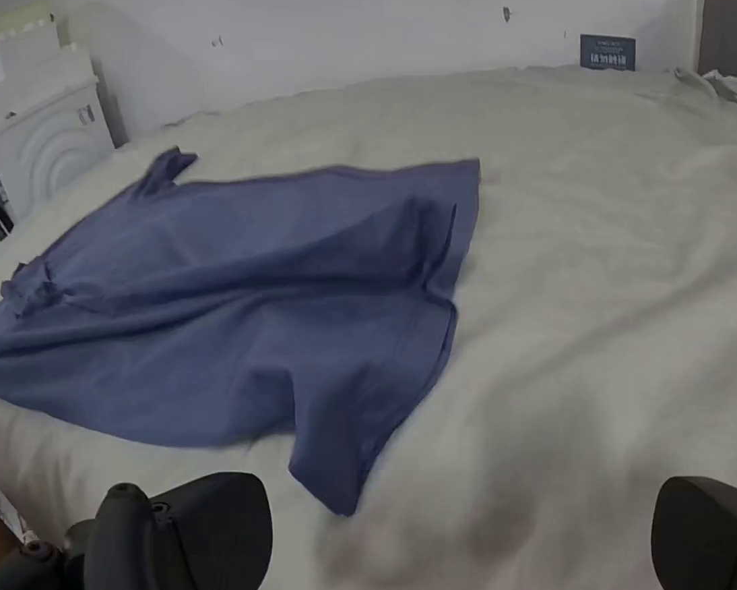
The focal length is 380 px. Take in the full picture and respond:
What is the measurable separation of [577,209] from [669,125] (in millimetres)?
290

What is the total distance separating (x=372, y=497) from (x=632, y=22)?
130.2cm

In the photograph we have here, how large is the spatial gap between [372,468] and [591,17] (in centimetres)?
124.8

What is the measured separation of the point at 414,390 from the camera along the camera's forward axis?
17.1 centimetres

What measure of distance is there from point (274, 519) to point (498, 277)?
178mm

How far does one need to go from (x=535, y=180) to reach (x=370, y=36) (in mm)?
998

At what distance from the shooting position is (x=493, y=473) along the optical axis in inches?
5.34

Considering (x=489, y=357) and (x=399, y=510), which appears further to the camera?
(x=489, y=357)

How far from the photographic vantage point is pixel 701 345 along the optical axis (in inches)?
5.51

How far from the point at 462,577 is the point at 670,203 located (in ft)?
1.023

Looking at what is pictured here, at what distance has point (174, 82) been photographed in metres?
1.258

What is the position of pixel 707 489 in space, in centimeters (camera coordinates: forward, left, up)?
(5.5, -7.3, -4.6)

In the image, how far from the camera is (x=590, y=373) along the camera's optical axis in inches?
6.00

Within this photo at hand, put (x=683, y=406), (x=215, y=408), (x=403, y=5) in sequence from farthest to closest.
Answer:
(x=403, y=5)
(x=215, y=408)
(x=683, y=406)

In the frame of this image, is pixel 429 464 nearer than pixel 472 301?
Yes

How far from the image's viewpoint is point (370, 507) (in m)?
0.141

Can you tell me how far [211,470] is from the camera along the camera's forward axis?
17.0 cm

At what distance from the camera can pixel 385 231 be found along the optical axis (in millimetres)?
220

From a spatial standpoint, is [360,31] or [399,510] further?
[360,31]

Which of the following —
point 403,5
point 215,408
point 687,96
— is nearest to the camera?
point 215,408

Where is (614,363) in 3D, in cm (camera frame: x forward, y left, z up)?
(15.2, -11.4, -3.3)

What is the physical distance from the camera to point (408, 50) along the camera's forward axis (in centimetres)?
101.1

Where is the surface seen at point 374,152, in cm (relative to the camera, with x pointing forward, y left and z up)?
(42.9, -0.1, 16.5)
